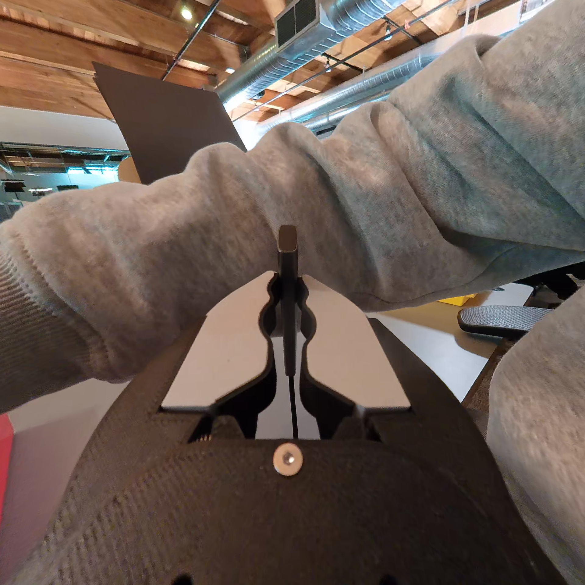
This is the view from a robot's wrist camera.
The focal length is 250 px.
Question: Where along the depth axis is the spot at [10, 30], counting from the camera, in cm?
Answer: Measured from the camera, the spot at [10, 30] is 332.9 cm away.

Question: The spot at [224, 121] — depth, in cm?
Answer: The spot at [224, 121] lies at roughly 65.9 cm from the camera.

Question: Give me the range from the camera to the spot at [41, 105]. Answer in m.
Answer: The spot at [41, 105] has a depth from the camera of 4.887 m.

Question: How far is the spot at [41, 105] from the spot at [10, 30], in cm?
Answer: Straight-line distance, the spot at [41, 105] to the spot at [10, 30]: 195.0 cm.

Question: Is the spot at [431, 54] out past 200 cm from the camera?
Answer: Yes.

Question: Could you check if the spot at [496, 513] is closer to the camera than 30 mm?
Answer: No.

